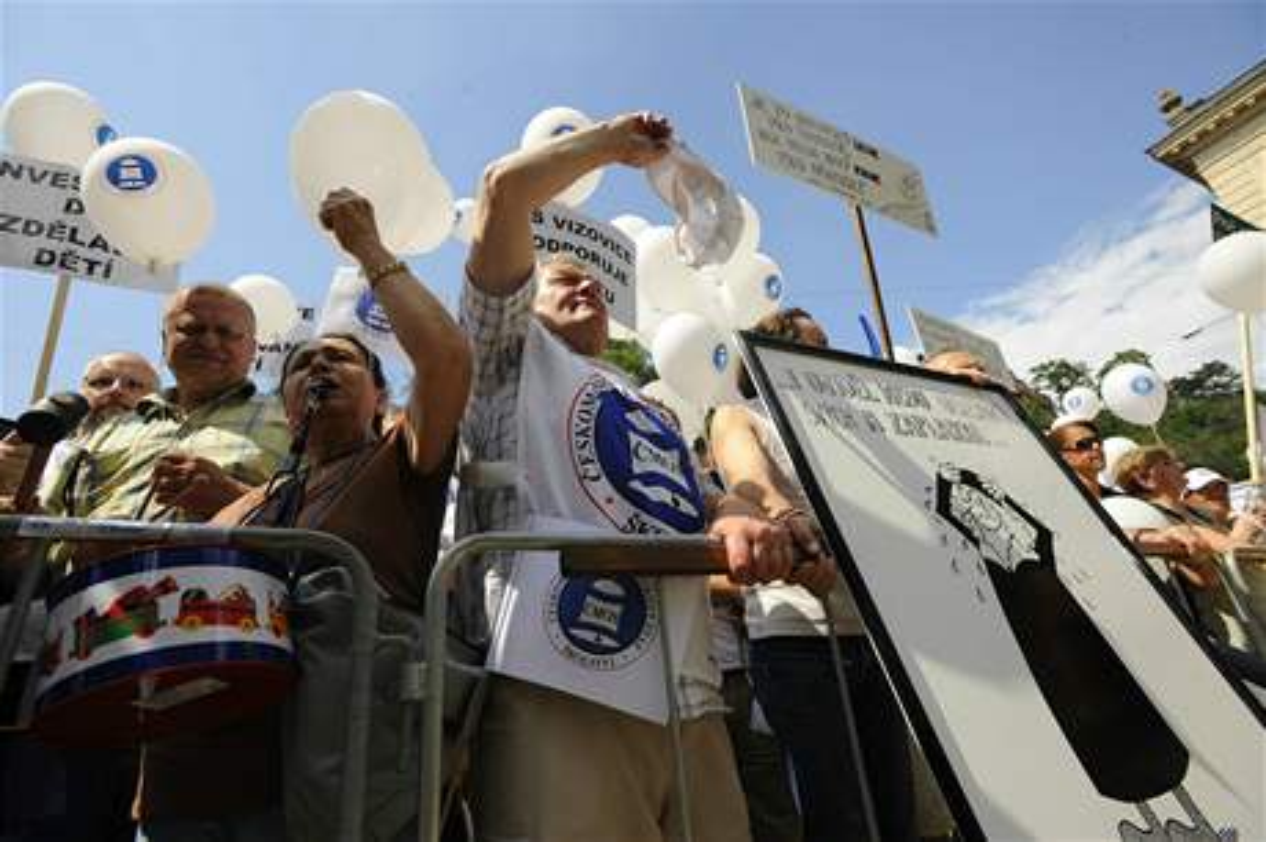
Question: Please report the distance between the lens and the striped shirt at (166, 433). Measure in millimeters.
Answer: Maybe 2209 mm.

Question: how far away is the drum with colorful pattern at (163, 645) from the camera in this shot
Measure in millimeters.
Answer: Somewhere near 1356 mm.

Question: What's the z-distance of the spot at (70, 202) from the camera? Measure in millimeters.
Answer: About 2959 mm.

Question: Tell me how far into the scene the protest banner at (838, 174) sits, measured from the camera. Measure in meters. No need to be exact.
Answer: About 2.99 m from the camera.

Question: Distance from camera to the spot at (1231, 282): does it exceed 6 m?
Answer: No.

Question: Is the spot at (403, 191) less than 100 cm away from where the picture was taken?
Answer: No.

